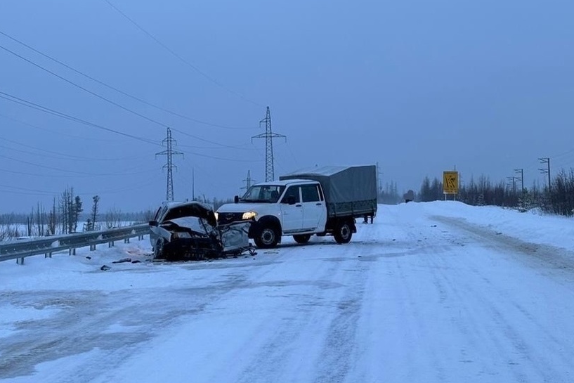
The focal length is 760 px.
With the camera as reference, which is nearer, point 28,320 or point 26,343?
point 26,343

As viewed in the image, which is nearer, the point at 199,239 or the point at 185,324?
the point at 185,324

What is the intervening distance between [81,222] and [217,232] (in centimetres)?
5077

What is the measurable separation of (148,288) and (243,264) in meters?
5.42

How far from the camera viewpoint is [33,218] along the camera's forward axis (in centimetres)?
4483

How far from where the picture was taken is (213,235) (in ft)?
74.2

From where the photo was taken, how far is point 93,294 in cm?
1475

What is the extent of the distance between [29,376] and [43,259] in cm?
1239

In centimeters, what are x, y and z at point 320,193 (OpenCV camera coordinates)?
(125, 8, 2819)

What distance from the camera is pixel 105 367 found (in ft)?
27.1

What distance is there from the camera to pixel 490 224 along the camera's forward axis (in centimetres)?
4175

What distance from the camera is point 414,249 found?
24.9 m

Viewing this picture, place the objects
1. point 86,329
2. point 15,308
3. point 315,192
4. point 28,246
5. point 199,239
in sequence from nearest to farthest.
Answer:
point 86,329, point 15,308, point 28,246, point 199,239, point 315,192

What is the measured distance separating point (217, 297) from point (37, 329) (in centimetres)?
379

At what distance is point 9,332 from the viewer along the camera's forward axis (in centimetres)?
1063

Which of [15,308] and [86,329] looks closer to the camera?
[86,329]

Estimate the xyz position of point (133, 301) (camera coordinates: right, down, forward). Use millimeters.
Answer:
(-2721, 1941, 13615)

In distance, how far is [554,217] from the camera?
53.3m

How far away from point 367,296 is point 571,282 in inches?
177

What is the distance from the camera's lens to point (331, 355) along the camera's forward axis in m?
8.59

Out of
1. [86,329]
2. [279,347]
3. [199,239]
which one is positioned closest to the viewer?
[279,347]

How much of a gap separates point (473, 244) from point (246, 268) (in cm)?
1020

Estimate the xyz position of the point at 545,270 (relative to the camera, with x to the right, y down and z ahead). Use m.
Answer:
(5.96, 1.81, 17.44)
